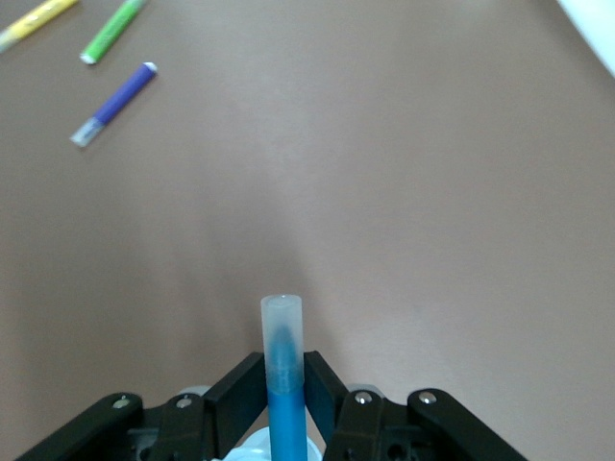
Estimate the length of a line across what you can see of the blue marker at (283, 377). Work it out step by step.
Physical span ≈ 1.4 cm
Edge pixels: (267, 378), (304, 377)
Span in pixels = √((304 - 267)² + (378 - 377)²) = 37 px
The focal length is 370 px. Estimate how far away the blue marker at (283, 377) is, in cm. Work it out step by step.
Distance = focal length · physical span / span in pixels = 370 · 1.4 / 37 = 14.0 cm
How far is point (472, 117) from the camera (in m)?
0.406
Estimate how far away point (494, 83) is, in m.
0.417
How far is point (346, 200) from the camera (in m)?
0.387
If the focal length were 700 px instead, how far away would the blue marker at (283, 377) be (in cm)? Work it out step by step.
Distance = focal length · physical span / span in pixels = 700 · 1.4 / 37 = 26.5 cm
